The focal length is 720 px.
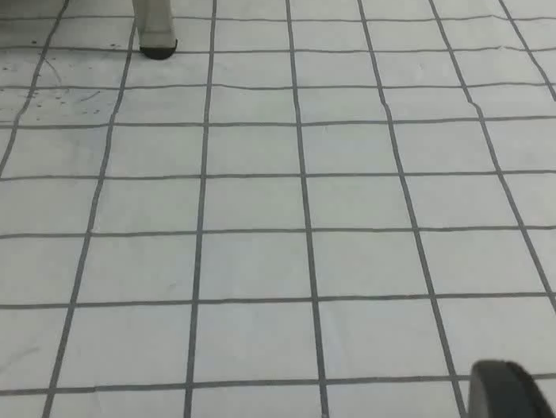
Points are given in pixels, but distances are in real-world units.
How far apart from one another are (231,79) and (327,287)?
0.538ft

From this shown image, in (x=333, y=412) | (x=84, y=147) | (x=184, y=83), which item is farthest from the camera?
(x=184, y=83)

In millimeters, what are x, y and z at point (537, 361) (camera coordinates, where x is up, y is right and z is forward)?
(-56, 96, 262)

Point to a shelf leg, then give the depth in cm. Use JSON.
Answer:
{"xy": [151, 4], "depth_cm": 40.5}

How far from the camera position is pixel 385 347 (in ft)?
0.878

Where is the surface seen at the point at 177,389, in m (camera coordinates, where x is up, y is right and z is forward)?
(-0.064, -0.036, 0.255)

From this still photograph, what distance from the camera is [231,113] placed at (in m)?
0.384

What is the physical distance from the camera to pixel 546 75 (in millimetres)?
412

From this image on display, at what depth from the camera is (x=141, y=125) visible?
37.7cm

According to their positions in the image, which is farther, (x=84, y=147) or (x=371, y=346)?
(x=84, y=147)

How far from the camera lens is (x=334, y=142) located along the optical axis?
36.4 cm

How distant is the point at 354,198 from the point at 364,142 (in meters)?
0.044

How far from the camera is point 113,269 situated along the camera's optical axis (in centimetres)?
29.9

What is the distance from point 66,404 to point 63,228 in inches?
3.63

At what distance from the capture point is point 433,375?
25.8 cm

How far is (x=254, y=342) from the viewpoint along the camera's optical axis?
0.270 meters

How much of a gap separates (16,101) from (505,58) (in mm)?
277

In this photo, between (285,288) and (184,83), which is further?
(184,83)
